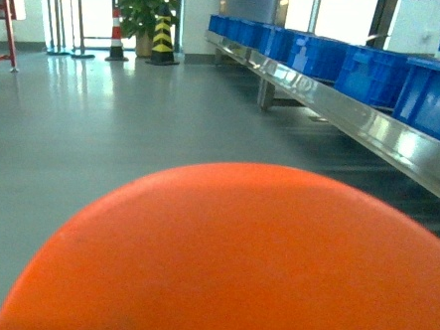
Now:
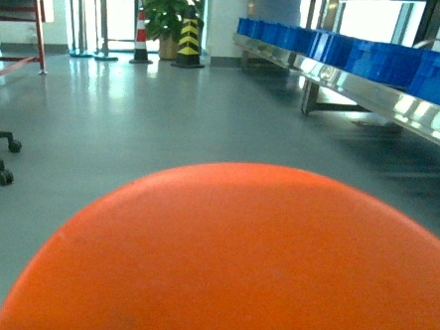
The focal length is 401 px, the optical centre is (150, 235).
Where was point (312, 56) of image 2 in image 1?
[263, 51]
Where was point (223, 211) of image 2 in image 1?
moved
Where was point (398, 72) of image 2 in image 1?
[330, 66]
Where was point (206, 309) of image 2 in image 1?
moved
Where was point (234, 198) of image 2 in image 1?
moved
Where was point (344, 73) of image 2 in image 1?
[285, 68]
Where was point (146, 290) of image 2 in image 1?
moved
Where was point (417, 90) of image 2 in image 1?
[342, 85]
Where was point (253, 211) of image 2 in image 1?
moved
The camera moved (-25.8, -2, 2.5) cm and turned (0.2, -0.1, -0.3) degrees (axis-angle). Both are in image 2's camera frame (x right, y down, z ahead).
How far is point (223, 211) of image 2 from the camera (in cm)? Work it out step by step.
Match in image 1: it moved, so can't triangulate
Depth ≈ 8.8 cm
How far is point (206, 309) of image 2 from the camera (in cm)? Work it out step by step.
Match in image 1: it moved, so can't triangulate
Depth ≈ 7.4 cm
